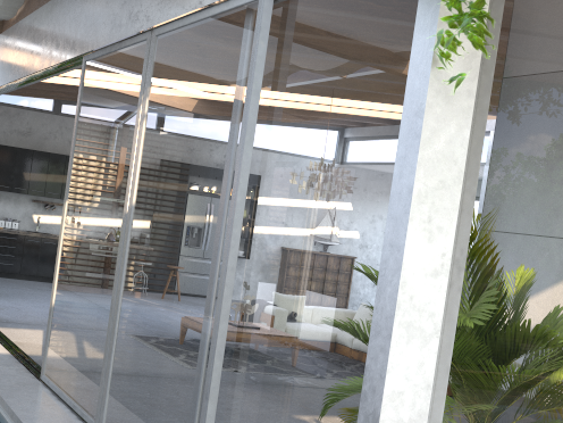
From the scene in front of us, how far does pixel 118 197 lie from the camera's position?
6.97 metres

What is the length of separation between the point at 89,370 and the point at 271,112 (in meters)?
2.92

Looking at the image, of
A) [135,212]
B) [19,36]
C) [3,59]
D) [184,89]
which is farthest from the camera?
[3,59]

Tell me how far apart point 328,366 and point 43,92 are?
46.2 ft

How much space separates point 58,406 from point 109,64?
260 centimetres

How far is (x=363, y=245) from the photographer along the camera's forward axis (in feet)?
13.4

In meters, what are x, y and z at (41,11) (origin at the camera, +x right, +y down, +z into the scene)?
(-2.43, -2.01, 10.21)

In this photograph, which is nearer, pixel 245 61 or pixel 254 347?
pixel 254 347

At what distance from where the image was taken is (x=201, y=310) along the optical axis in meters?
5.32

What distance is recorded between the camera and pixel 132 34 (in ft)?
23.2

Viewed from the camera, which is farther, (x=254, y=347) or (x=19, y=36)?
(x=19, y=36)

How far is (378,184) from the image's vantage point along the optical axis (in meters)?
4.03

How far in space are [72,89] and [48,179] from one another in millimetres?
2168

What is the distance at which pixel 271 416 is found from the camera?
15.1 ft

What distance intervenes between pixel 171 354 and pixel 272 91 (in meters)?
1.61

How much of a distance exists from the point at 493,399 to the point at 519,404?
13cm

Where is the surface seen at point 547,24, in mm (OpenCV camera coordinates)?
(1012, -709, 3919)

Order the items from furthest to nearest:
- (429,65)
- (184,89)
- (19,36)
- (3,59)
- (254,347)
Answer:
(3,59)
(19,36)
(184,89)
(254,347)
(429,65)

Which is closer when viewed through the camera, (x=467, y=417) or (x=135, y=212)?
(x=467, y=417)

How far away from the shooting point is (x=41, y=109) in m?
18.1

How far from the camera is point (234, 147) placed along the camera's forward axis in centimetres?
521

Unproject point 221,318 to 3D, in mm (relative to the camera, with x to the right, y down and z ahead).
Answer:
(-302, 543, 5060)

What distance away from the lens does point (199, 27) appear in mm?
5928
